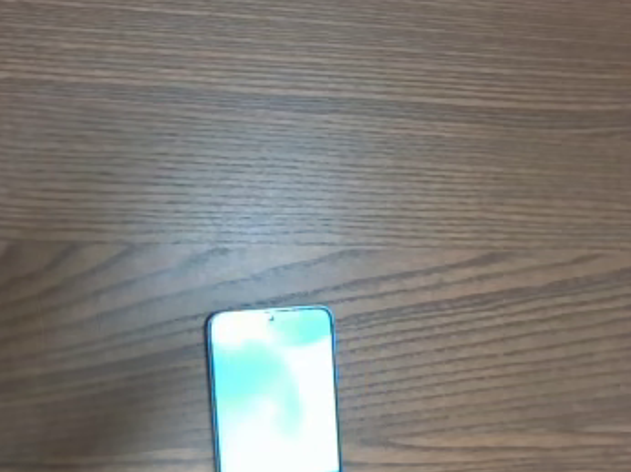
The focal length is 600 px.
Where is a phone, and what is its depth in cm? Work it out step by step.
Position in the image: (272, 343)
Edge pixels: (216, 446), (338, 437)
Span in the image = √((338 − 216)² + (446 − 437)²) = 122 px
Actual span ≈ 7.3 cm
Depth = focal length × actual span / span in the image = 600 × 7.3 / 122 = 35.9 cm
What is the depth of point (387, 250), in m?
0.371
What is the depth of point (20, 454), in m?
0.328
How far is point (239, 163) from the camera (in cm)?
34.9
